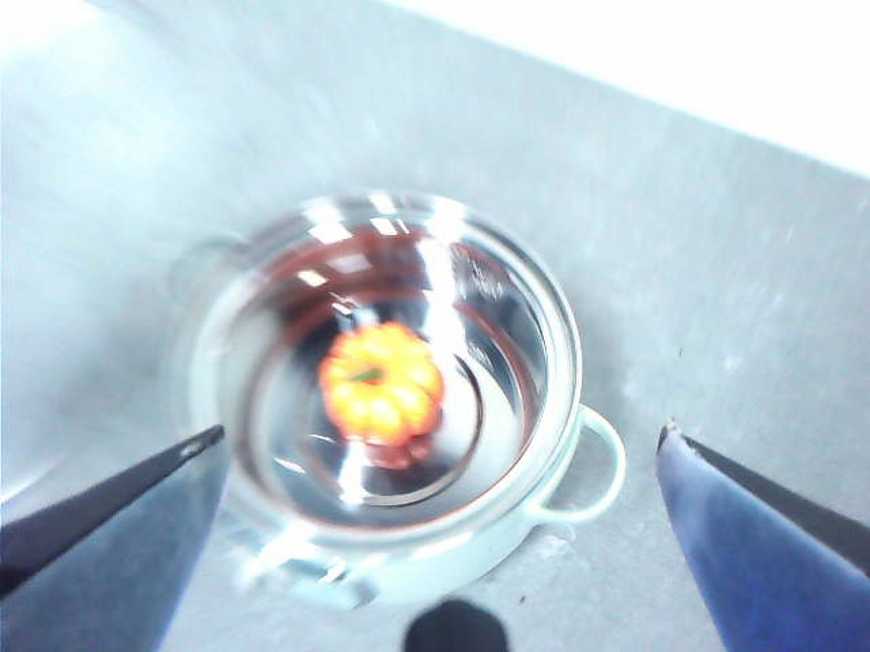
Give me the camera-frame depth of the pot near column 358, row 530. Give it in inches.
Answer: Estimated at 12.0 in.
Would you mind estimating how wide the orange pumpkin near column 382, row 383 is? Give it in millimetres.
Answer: Around 73 mm across.
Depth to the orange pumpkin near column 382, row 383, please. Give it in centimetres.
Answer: 37.6 cm from the camera.
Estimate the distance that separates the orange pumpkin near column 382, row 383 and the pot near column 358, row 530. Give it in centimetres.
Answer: Roughly 9.7 cm.
